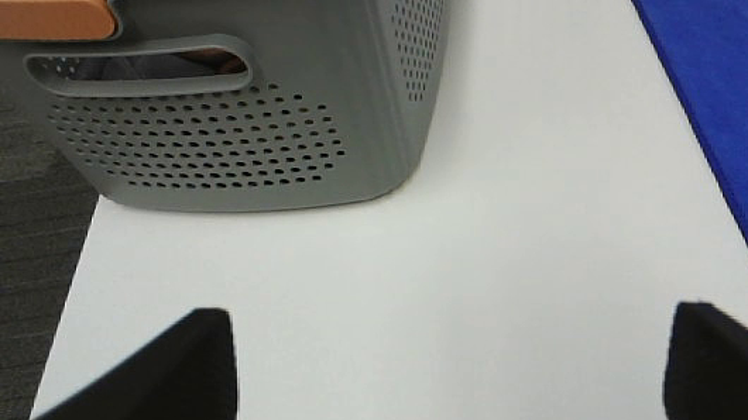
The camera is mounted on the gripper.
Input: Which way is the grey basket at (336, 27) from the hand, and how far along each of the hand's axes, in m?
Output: left by 0.05, up by 0.02 and forward by 0.25
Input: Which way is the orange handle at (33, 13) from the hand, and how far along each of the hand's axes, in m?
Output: left by 0.19, up by 0.03 and forward by 0.23
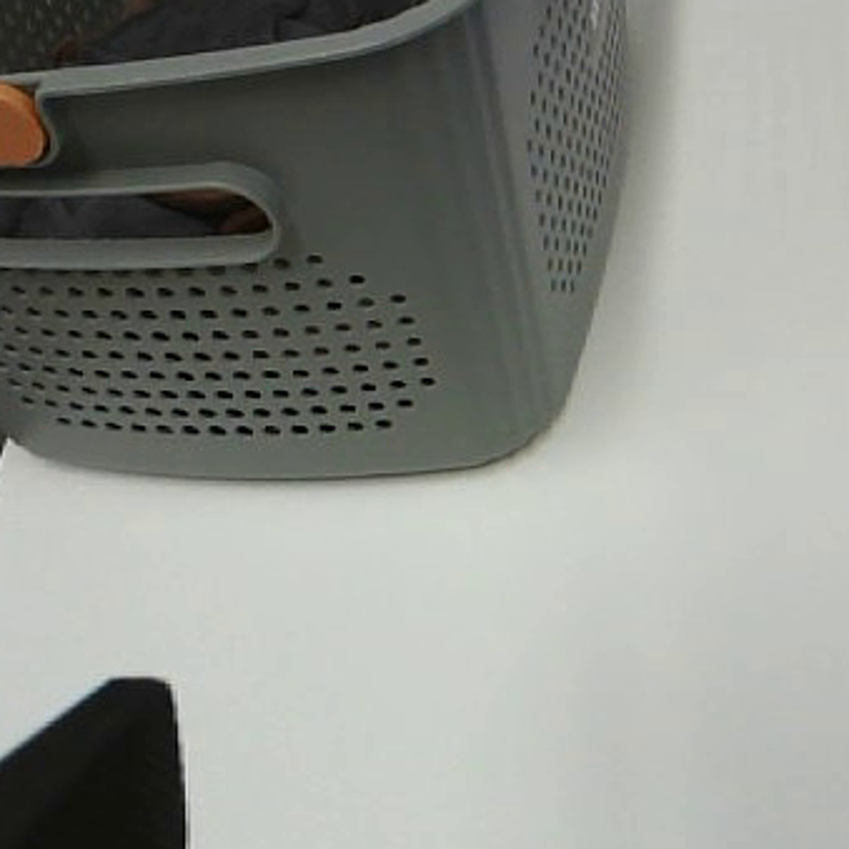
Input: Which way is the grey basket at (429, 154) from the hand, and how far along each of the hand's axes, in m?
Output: left by 0.03, up by 0.02 and forward by 0.25
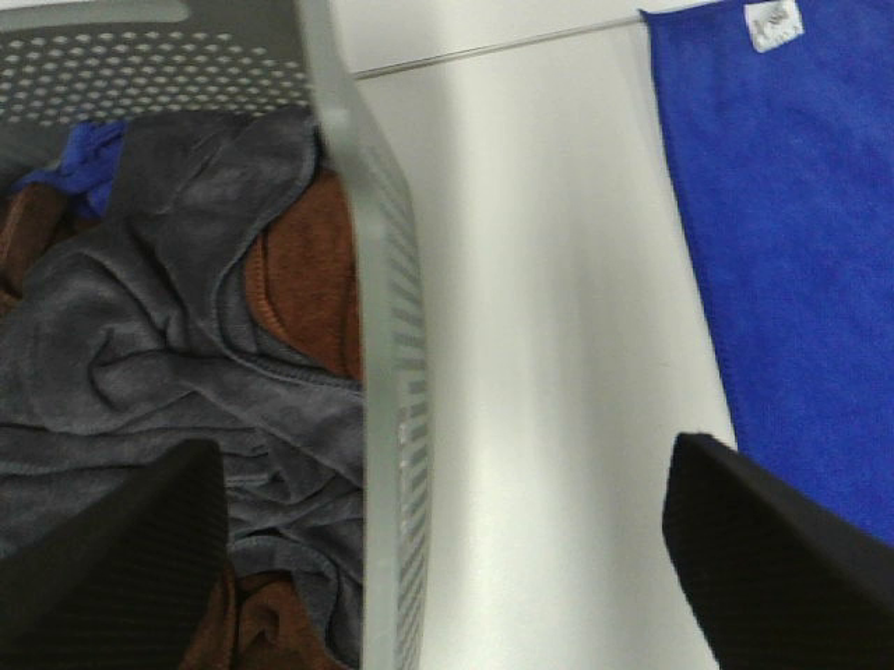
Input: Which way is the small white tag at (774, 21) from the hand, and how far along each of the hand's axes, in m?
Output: right by 0.18, up by 0.08 and forward by 0.30
